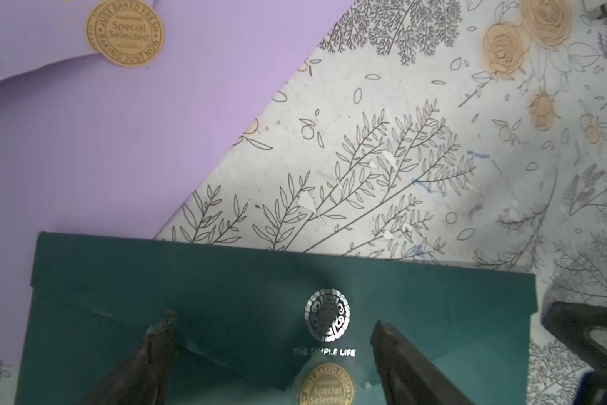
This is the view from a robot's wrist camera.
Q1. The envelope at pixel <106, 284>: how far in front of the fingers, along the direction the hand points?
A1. Counting only the direction the gripper points, the envelope at pixel <106, 284> is ahead of the jaw tips by 0.7 cm.

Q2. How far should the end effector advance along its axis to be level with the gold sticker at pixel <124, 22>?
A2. In the gripper's forward direction, the gap from the tips to the gold sticker at pixel <124, 22> measures 5.6 cm.

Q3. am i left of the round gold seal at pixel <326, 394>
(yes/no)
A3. yes

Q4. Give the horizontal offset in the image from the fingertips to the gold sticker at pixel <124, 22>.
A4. The off-center distance of the gold sticker at pixel <124, 22> from the gripper centerline is 5.6 cm left.

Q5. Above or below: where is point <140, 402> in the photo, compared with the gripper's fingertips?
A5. Point <140, 402> appears below the gripper's fingertips in the photo.

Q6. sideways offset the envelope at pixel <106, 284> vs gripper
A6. Laterally, the envelope at pixel <106, 284> lies away from the gripper tips by 5.9 cm left.

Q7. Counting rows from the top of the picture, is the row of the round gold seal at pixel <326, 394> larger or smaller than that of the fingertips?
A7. The row number is larger for the round gold seal at pixel <326, 394>.

